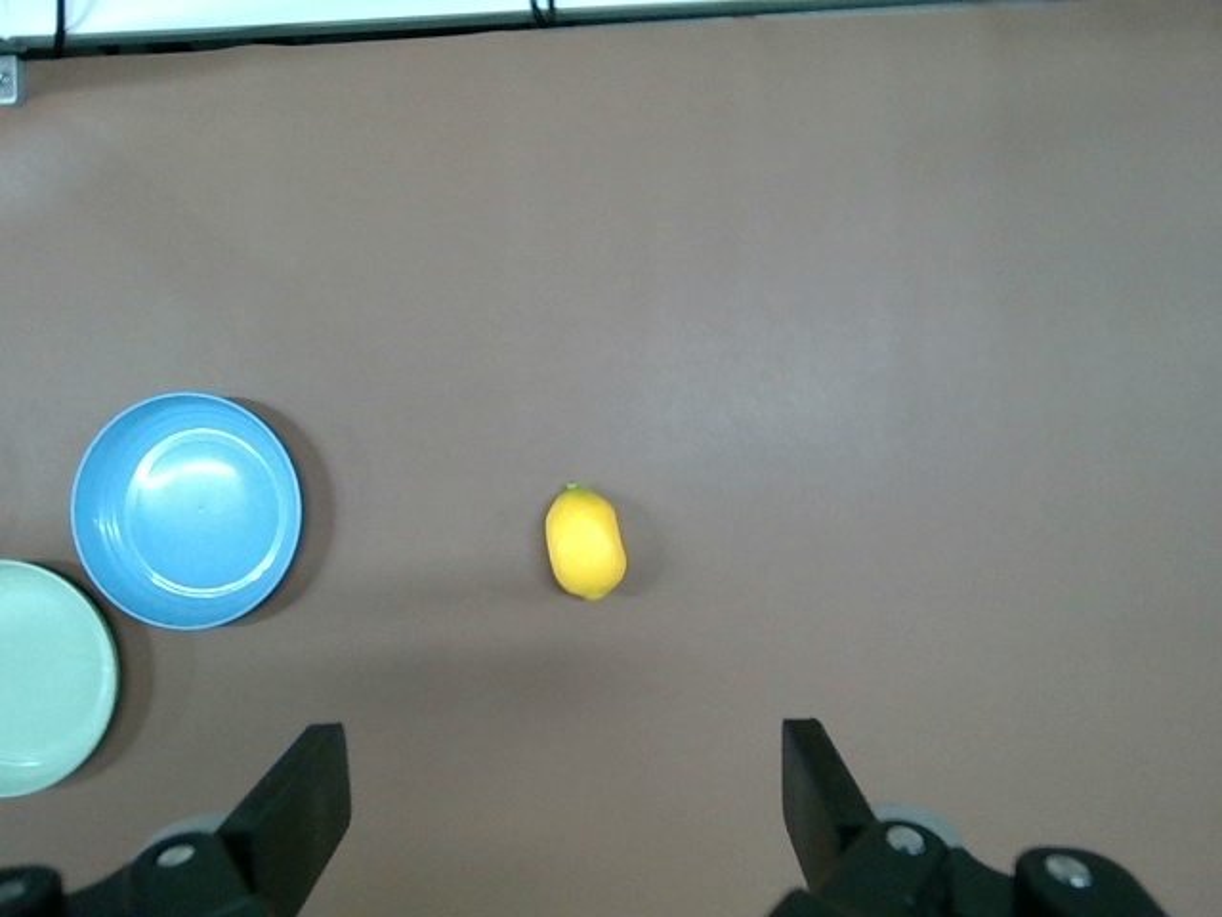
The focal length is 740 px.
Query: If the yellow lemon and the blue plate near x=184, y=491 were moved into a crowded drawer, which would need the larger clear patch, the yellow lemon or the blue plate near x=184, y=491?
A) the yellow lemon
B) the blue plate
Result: B
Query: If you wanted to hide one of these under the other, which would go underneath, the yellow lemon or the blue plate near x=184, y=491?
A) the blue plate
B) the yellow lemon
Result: B
